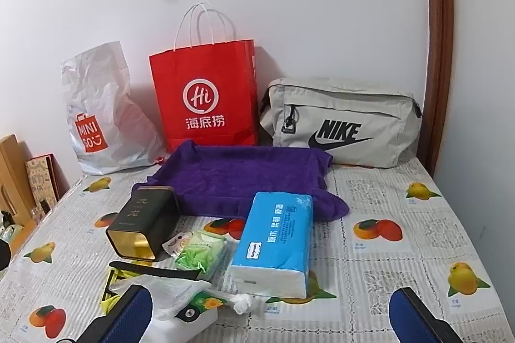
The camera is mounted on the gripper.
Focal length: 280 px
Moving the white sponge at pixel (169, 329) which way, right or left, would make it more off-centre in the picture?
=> left
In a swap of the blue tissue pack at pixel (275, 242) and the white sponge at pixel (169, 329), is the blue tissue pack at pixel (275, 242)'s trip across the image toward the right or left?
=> left
